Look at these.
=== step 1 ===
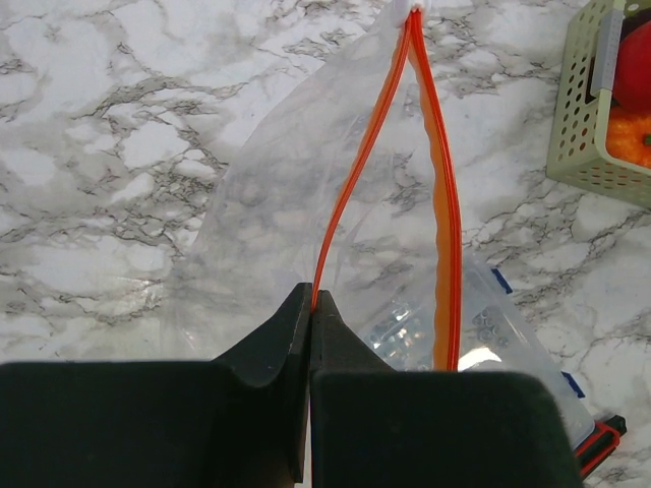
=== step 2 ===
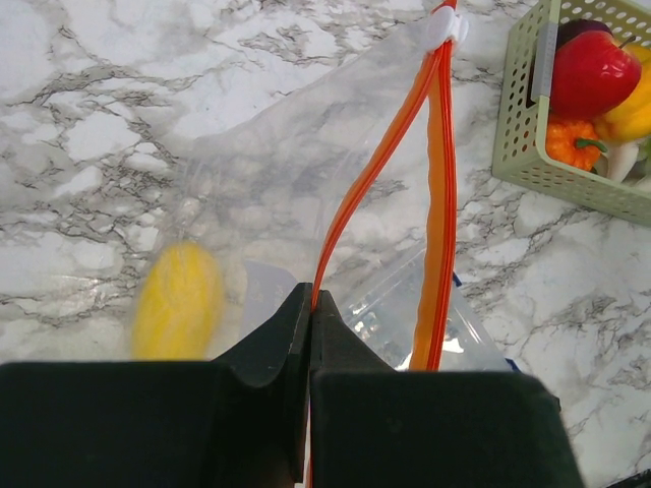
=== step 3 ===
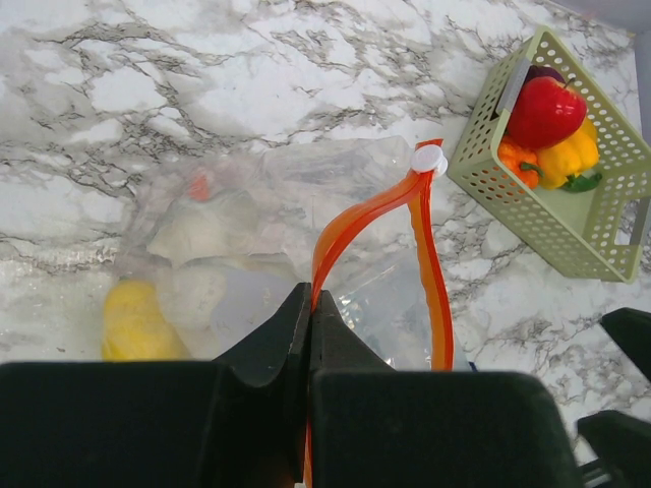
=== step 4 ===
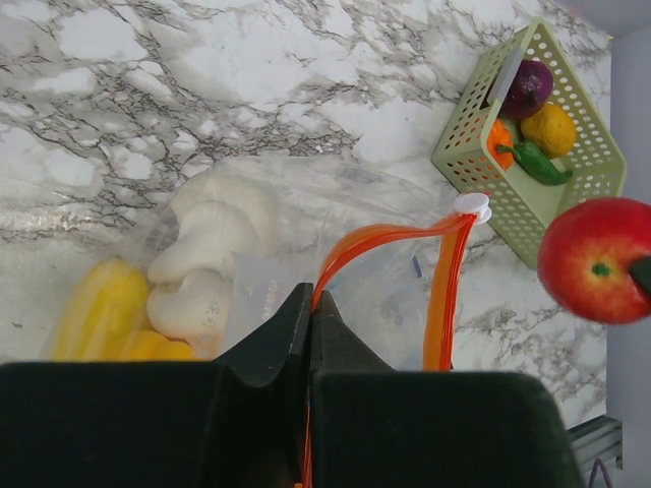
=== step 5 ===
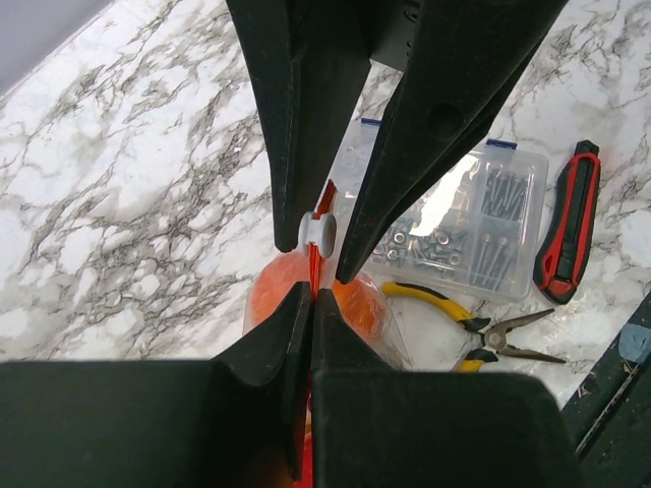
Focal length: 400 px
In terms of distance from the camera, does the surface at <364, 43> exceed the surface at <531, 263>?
No.
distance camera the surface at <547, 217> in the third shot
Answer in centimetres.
Approximately 46.5cm.
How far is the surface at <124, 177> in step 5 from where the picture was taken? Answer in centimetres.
It's 44.9cm away.
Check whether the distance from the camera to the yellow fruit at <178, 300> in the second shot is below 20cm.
No.
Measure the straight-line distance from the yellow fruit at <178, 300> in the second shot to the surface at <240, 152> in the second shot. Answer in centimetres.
Looks like 15.4cm.
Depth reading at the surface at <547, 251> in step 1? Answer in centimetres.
The surface at <547, 251> in step 1 sits about 41.6cm away.
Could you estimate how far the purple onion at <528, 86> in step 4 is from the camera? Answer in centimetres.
49.6cm.
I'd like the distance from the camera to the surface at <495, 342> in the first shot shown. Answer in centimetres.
Around 37.9cm.
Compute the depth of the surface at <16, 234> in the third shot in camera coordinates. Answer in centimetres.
About 29.8cm from the camera.
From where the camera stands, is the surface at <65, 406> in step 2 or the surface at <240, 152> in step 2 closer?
The surface at <65, 406> in step 2 is closest.
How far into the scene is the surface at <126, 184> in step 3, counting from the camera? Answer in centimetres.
About 33.5cm.
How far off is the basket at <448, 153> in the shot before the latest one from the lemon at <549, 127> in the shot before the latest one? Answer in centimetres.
Just about 18.5cm.
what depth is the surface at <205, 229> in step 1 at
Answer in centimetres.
About 36.2cm.
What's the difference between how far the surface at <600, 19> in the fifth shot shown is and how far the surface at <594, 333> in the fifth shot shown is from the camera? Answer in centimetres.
About 9.3cm further away.
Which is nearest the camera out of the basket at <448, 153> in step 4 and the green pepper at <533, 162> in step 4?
The basket, I think.
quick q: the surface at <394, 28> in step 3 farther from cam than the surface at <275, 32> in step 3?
Yes.
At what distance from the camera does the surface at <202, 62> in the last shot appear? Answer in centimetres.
Roughly 48.5cm from the viewpoint.
